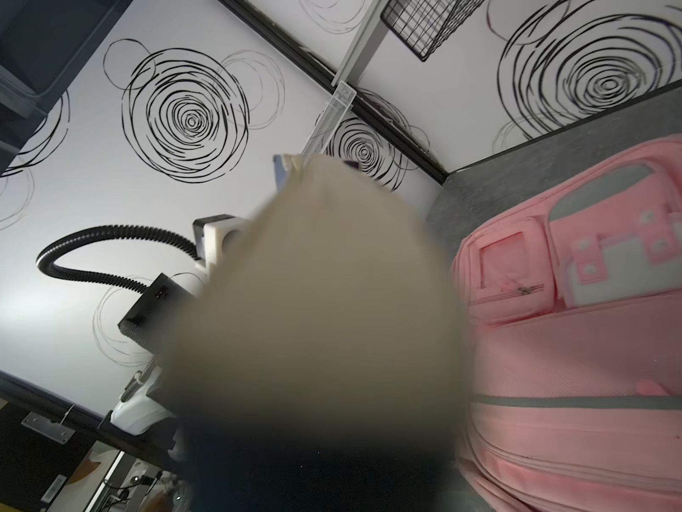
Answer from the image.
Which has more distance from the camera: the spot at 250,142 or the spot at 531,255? The spot at 250,142.
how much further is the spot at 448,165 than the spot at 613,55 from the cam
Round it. About 42cm.
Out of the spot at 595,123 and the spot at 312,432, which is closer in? The spot at 312,432.
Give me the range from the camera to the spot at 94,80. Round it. About 64cm.
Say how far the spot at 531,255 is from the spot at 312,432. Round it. About 44cm.
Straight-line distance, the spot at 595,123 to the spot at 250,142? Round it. About 73cm.
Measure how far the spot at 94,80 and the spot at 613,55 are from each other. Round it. About 105cm.
